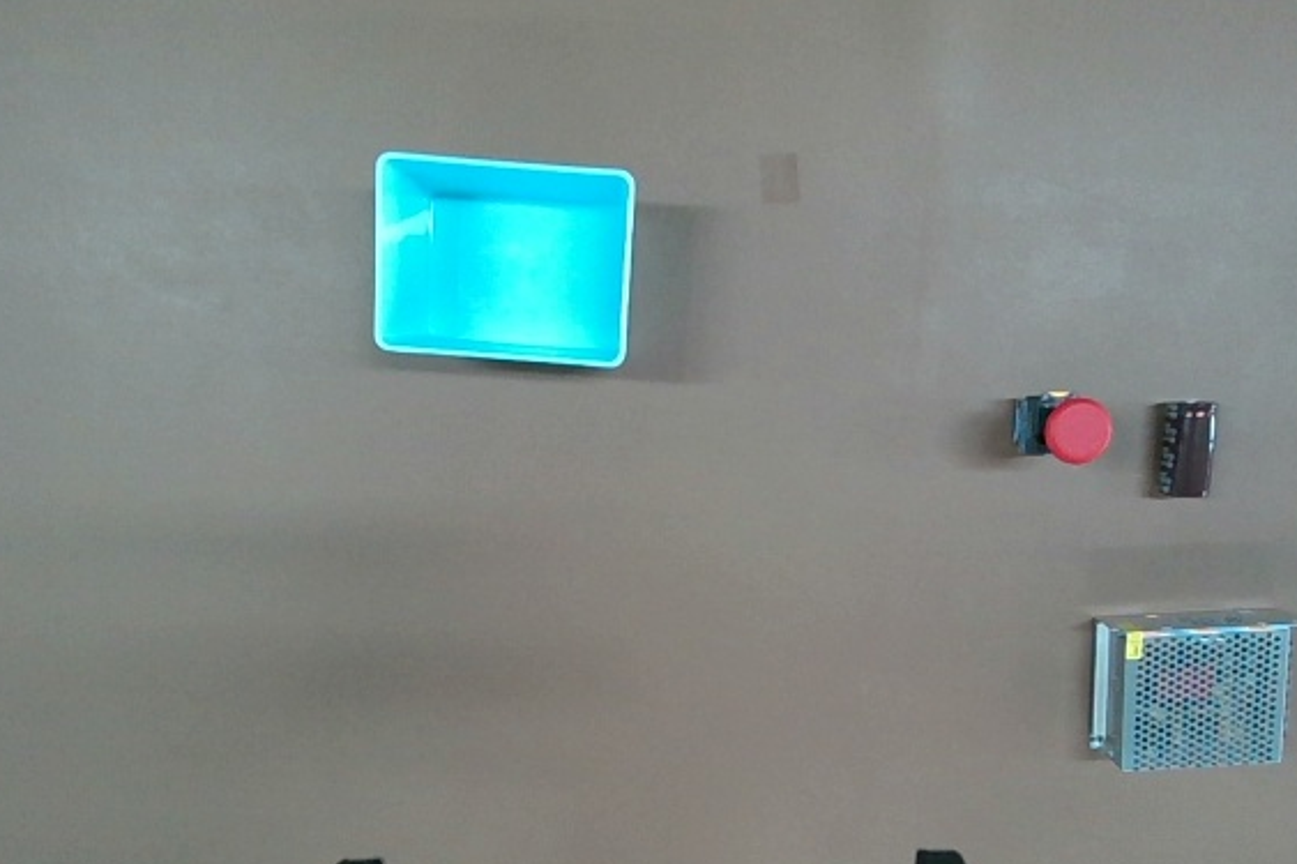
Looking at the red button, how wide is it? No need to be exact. 4 centimeters
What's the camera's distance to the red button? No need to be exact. 51 centimeters
